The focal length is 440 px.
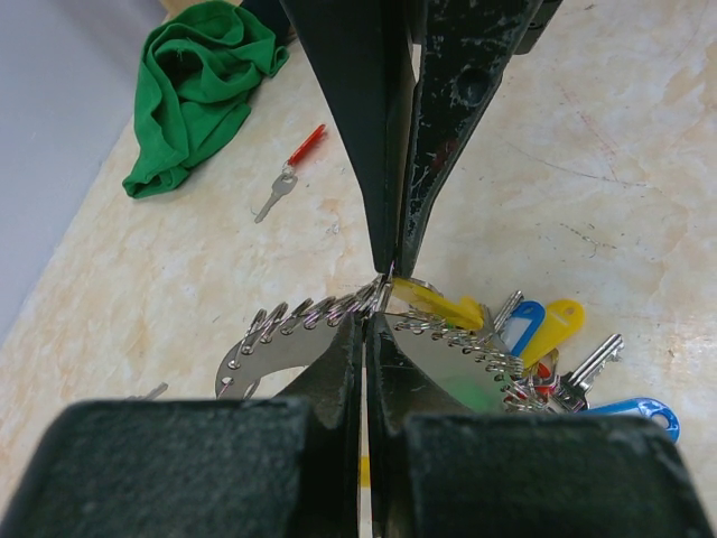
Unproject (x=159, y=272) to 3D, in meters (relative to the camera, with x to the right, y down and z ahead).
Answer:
(-0.195, 0.003, 0.415)

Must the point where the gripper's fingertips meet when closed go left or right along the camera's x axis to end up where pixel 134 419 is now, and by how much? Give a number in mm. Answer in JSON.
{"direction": "left", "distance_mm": 19}

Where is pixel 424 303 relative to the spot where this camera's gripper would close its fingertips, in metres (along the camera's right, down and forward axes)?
(0.021, -0.007, 0.015)

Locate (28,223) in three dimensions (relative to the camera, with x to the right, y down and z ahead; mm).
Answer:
(-416, -57, 536)

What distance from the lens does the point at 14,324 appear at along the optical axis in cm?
51.0

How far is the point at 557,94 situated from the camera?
0.290 meters

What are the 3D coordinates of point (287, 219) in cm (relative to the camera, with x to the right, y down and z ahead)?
(-6.4, -4.2, 36.2)

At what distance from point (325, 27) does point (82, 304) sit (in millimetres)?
478

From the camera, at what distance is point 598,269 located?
224mm

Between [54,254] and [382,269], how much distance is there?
567 millimetres

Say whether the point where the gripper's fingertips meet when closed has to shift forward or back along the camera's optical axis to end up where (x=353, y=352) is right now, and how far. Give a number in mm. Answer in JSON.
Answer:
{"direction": "back", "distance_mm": 36}

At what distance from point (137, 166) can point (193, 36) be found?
0.151 meters

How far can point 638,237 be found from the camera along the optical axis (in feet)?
0.728

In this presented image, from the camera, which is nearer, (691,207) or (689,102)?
(691,207)

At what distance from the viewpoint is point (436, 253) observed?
0.276m

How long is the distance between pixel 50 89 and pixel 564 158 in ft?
2.081

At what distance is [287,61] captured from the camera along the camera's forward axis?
1.634 ft

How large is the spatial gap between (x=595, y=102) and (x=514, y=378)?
0.640ft

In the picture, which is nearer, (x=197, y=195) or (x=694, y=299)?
(x=694, y=299)

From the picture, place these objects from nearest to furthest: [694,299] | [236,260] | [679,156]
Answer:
[694,299] → [679,156] → [236,260]

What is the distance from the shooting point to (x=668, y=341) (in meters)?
0.194

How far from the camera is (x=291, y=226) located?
35.4 centimetres

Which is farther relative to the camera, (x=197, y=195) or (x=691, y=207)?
(x=197, y=195)

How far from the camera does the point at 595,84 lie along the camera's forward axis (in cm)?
28.0

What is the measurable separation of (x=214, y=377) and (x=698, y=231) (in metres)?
0.306

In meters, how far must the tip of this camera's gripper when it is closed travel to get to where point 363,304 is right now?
0.007

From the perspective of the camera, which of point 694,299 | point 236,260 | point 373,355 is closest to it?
point 373,355
